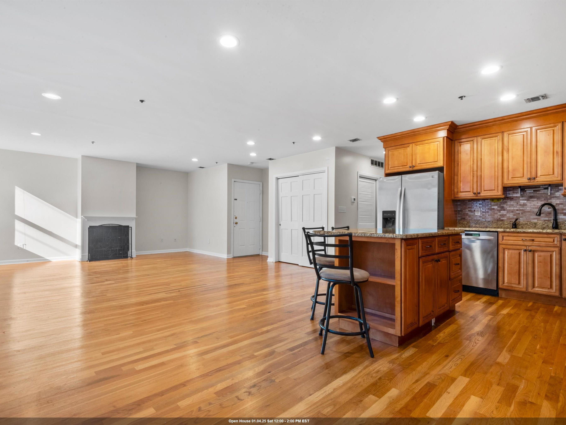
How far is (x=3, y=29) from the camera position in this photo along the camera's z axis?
85.9 inches

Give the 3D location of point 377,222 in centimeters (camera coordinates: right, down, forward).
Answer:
(174, 19, 557)

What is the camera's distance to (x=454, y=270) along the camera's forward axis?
3.29m

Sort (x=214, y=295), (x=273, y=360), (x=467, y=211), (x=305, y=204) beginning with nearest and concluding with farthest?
(x=273, y=360) < (x=214, y=295) < (x=467, y=211) < (x=305, y=204)

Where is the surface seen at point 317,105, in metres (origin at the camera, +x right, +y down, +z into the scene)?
(0.44, -1.38, 3.88)

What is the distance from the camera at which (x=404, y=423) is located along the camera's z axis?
156 centimetres

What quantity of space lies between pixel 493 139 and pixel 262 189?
224 inches

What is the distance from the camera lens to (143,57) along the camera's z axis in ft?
8.66

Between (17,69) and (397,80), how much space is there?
12.6ft

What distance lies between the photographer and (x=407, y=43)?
8.31 feet

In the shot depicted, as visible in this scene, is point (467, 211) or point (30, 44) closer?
point (30, 44)

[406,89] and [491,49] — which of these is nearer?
[491,49]

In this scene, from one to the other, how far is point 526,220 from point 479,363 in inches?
125

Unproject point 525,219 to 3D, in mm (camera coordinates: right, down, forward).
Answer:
(3524, 99, 4488)

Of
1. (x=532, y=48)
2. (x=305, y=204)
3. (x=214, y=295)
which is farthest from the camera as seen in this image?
(x=305, y=204)

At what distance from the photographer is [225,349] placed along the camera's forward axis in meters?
2.40

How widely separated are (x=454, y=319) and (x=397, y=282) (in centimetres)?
136

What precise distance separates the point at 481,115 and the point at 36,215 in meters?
8.93

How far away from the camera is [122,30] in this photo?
2.24 m

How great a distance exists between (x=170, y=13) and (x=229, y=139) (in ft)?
11.2

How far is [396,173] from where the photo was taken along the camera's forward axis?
5.37 meters

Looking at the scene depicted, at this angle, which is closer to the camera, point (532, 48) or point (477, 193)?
point (532, 48)

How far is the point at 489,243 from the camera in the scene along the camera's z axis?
4.30 m
